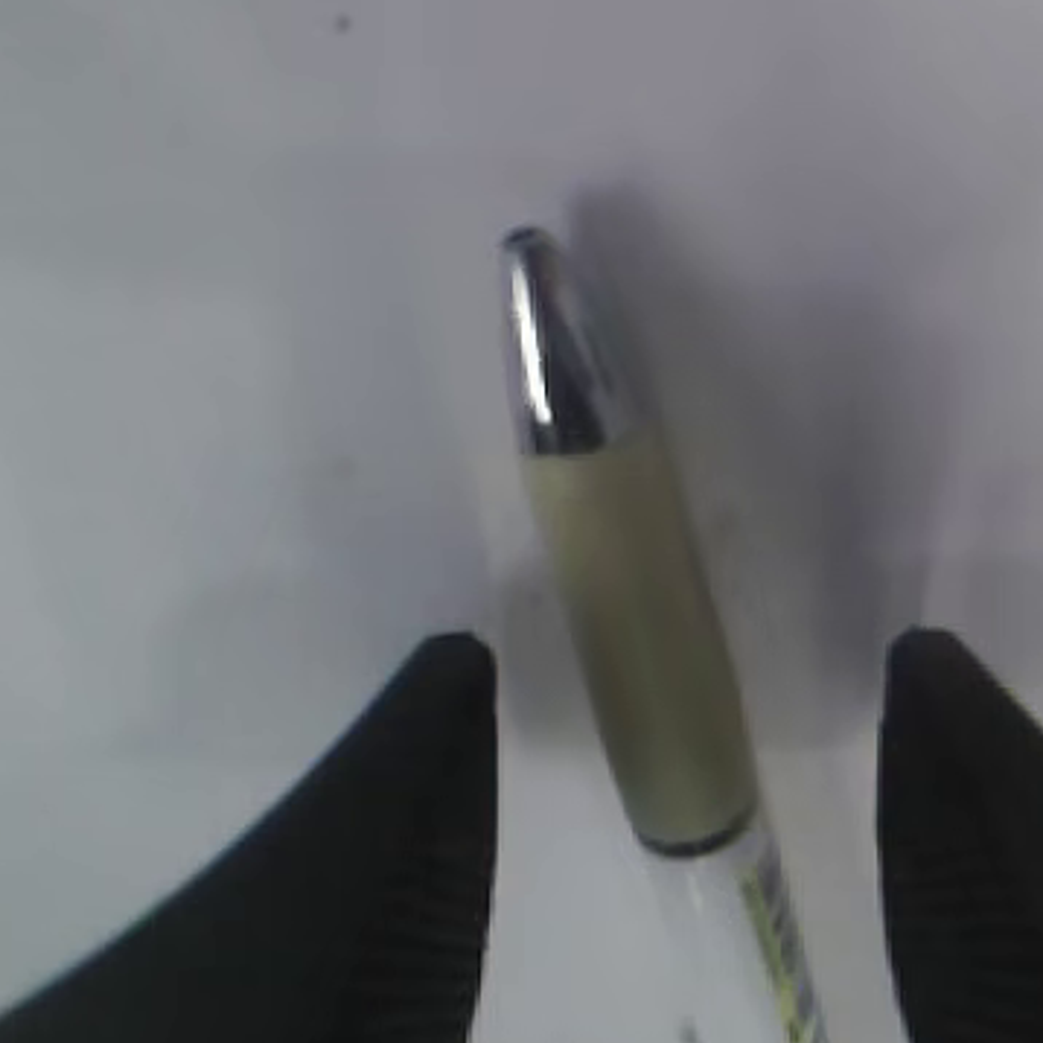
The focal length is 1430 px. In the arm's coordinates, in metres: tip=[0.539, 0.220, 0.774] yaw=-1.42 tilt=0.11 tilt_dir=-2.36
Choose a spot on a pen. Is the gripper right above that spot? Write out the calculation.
Pen: pixel (607, 555)
Spot straight below the gripper: (692, 738)
Gap right in the picture ≈ -0.007 m
Gap up in the picture ≈ 0.020 m
Picture right, in the arm's axes = (cos(yaw), sin(yaw)) = (cos(-1.42), sin(-1.42)) = (0.150, -0.989)
Picture up, in the arm's axes = (-sin(yaw), cos(yaw)) = (0.989, 0.150)
Move = gap right × picture right + gap up × picture up = -0.007 × (0.150, -0.989) + 0.020 × (0.989, 0.150) = (0.019, 0.010) m
Target = tip + move = (0.539, 0.220) + (0.019, 0.010) = (0.558, 0.230) m
Length of the move = √(0.019² + 0.010²) = 0.021 m
Lined up (within 0.02 m)? 0.021 ≥ 0.02, so no
